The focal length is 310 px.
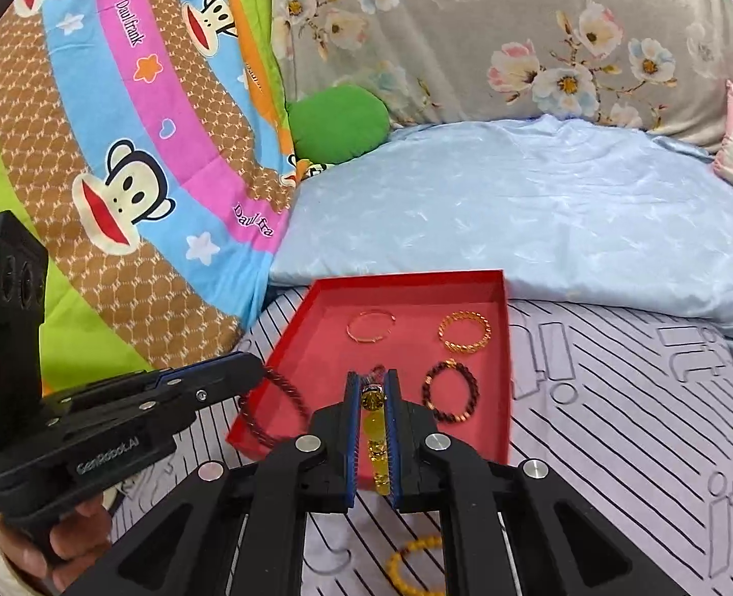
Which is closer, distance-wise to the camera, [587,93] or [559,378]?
[559,378]

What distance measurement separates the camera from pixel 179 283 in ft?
1.45

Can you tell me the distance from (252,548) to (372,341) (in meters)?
0.33

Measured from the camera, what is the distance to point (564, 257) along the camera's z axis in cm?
33.7

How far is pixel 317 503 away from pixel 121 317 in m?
0.47

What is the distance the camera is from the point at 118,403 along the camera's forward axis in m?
0.09

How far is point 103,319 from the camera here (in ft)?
1.14

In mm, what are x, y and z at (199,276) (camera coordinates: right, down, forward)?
(-278, -37, 473)

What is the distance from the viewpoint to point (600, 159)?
0.54 meters

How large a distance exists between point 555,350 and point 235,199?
23.78 inches

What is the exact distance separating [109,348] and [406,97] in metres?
1.08

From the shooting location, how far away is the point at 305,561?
0.625 ft

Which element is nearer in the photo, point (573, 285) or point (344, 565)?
point (344, 565)

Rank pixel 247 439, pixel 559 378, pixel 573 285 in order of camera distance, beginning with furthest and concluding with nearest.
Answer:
pixel 573 285 > pixel 247 439 > pixel 559 378

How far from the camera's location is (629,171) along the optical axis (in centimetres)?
48.4

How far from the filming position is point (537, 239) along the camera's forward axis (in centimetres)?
38.0

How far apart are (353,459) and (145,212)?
0.56 m

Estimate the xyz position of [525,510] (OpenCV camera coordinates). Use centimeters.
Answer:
(3.7, 4.9, 5.4)

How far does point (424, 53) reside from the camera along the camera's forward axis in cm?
76.4

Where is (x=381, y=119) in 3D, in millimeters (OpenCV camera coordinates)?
(47, -606, 949)

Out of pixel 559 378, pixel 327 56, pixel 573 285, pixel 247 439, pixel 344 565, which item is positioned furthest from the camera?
pixel 327 56

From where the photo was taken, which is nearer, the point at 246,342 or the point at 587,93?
the point at 246,342

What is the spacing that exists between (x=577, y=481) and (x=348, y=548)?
0.19 metres
